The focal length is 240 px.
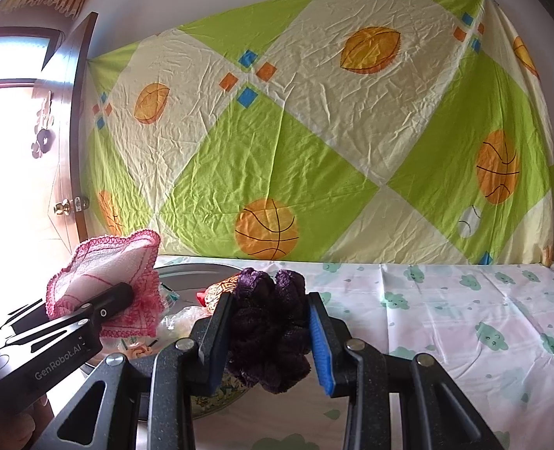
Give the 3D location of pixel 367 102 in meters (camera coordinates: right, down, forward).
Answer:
(0.174, -0.234, 0.392)

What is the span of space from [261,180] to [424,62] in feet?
1.441

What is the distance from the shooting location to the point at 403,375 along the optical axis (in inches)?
2.34

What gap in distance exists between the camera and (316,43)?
15.23 inches

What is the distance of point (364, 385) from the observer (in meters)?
0.053

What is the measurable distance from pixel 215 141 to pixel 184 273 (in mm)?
293

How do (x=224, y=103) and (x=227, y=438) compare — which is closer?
(x=227, y=438)

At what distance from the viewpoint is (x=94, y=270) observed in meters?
0.124

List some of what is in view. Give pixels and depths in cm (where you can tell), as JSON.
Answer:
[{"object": "red-orange patterned pouch", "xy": [218, 289]}, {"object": "tin", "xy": [195, 270], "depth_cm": 37.8}, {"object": "cloud-print sheet", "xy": [460, 319], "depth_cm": 23.9}]

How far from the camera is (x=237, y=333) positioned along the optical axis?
3.92 inches

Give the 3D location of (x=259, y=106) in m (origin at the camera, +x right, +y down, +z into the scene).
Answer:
(-0.034, -0.246, 0.452)

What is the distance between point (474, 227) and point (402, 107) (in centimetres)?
29.0

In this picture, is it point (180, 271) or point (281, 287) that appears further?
point (180, 271)

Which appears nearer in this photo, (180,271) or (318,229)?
(180,271)

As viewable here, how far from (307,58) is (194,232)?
1.587 feet

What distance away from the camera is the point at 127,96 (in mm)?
549

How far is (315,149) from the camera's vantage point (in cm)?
44.2

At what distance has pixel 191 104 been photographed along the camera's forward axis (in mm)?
495
